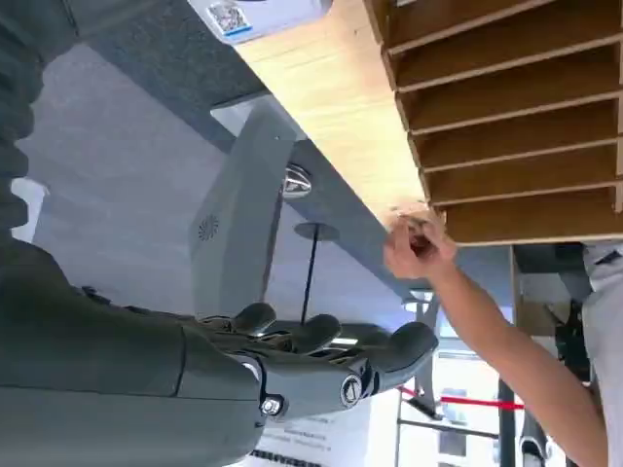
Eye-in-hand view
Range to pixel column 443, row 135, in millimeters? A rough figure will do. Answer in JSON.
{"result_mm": 258}
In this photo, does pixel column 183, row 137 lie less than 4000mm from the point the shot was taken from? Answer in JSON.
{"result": true}
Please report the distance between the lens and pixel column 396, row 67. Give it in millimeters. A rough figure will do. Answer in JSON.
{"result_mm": 227}
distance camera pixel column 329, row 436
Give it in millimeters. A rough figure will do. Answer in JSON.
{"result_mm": 5185}
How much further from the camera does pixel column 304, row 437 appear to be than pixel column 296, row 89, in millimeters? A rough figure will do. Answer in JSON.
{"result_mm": 4928}
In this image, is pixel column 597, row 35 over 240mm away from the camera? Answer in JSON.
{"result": false}
